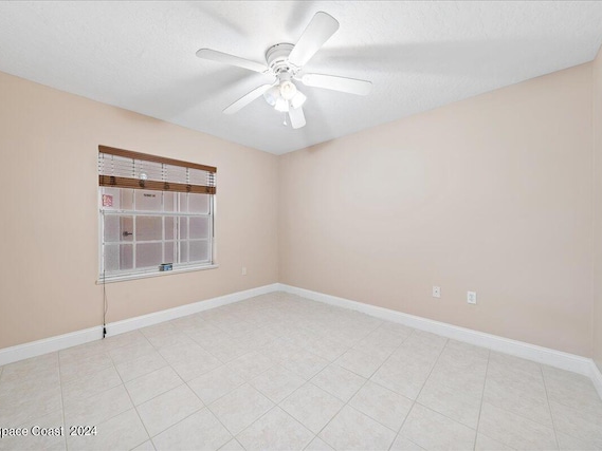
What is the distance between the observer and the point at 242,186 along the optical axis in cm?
405

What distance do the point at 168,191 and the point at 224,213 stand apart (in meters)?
0.86

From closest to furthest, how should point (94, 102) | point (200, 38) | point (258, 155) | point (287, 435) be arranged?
1. point (287, 435)
2. point (200, 38)
3. point (94, 102)
4. point (258, 155)

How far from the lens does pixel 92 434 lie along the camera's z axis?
1.39 meters

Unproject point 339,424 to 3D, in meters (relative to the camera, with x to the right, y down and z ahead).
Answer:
(0.23, 1.22, 1.55)

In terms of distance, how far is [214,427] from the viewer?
1.49m

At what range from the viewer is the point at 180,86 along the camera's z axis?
230 centimetres

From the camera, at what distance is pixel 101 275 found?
2.59m

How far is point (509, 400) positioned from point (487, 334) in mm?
881

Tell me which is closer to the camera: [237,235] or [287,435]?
[287,435]

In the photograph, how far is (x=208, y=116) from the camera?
2975mm

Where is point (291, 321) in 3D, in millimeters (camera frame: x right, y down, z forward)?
(-131, 1206, 3142)

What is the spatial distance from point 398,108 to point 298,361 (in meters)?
2.83

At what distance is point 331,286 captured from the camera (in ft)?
12.7

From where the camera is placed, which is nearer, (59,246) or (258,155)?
(59,246)

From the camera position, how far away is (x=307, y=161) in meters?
4.18

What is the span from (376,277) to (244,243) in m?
2.08

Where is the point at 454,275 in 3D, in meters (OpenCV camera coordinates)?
(1.64, 0.53, 2.79)

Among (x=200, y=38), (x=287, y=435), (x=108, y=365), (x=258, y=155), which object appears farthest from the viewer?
(x=258, y=155)

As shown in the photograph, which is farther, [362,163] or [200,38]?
[362,163]

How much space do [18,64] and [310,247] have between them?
3715 millimetres

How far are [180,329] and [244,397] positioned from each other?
149cm

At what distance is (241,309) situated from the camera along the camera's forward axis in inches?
139
